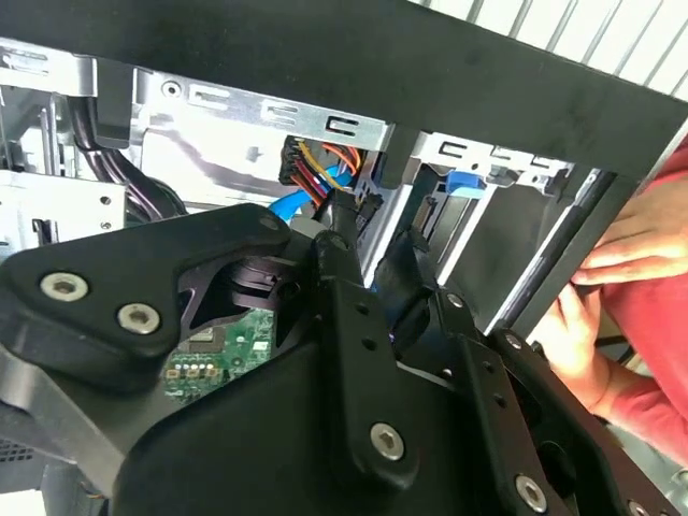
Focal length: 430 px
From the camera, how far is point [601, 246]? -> 42.7 cm
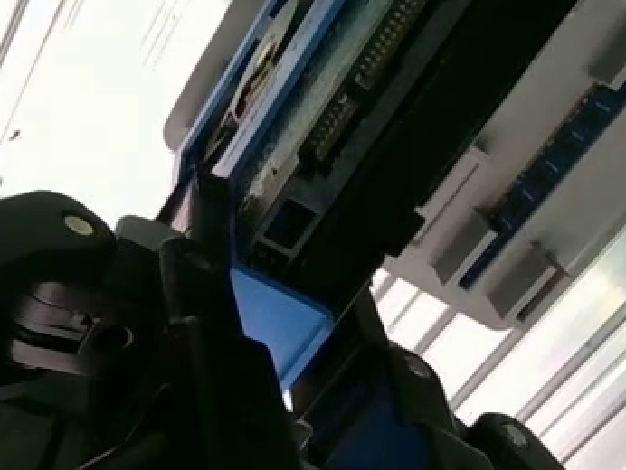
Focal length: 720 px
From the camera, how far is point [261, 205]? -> 13.3 cm
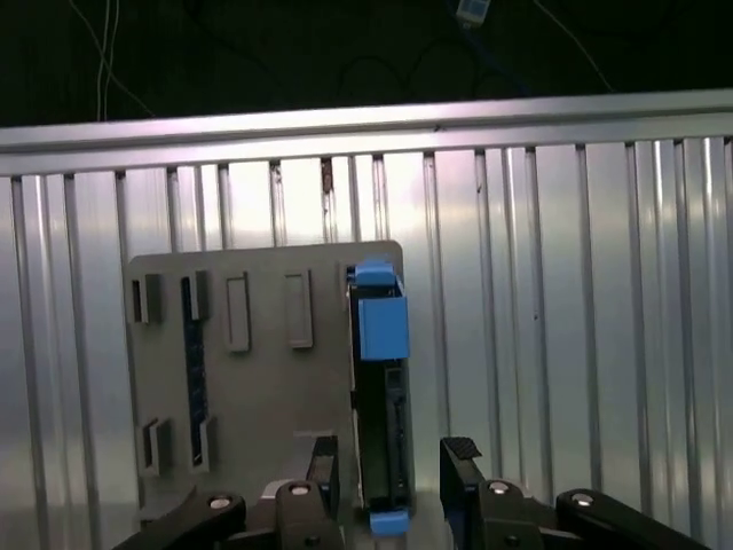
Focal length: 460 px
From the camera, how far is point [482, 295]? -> 35.7 cm
